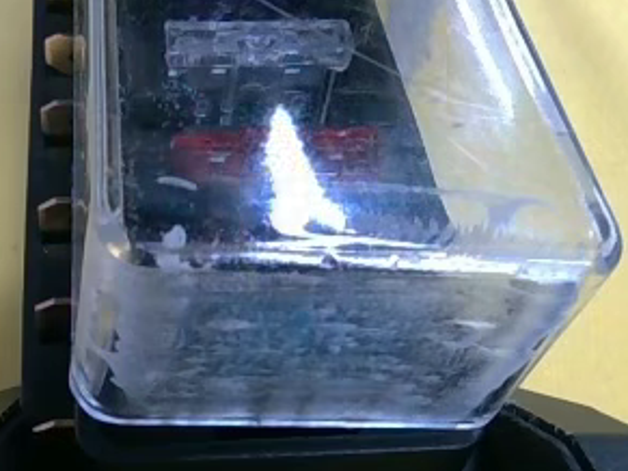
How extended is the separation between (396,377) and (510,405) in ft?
0.063

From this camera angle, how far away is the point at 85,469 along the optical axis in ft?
0.255

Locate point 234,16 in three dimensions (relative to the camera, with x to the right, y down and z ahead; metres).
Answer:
(-0.008, -0.021, 0.087)

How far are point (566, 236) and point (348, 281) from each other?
17mm

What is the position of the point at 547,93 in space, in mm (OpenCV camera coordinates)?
(21, -13, 85)

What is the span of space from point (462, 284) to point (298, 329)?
1.3 cm

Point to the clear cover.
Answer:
(342, 111)

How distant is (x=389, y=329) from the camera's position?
0.233ft

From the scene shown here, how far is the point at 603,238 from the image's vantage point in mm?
72

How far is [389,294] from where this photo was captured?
0.068 m

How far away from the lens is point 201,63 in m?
0.081

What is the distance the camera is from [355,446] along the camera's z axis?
0.254 feet

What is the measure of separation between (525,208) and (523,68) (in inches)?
0.83

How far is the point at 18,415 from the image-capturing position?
8.0 centimetres

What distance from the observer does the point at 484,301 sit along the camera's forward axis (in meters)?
0.070

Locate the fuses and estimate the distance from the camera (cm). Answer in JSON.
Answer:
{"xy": [238, 42], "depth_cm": 8.4}
